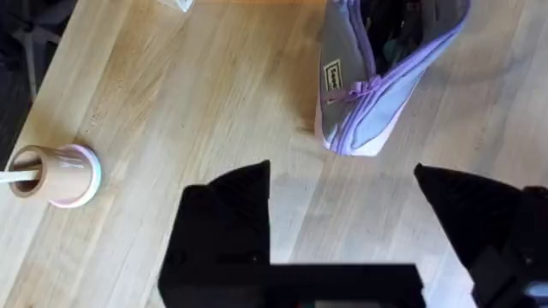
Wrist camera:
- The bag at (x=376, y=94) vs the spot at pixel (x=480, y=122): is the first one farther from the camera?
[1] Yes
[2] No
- 2
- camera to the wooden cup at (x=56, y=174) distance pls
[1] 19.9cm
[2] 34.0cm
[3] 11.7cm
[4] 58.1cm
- 2
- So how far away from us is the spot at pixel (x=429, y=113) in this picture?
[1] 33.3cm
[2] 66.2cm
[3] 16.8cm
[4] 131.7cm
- 1
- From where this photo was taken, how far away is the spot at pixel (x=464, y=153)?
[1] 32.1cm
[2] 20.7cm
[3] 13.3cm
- 1
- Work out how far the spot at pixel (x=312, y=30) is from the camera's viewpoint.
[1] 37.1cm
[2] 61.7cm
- 1
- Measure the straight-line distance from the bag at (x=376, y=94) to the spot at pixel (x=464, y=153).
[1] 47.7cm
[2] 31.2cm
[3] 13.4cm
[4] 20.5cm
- 3
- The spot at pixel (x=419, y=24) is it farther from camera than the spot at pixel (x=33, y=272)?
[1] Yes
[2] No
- 2
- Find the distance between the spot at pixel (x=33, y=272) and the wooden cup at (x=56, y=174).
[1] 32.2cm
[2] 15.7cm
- 2
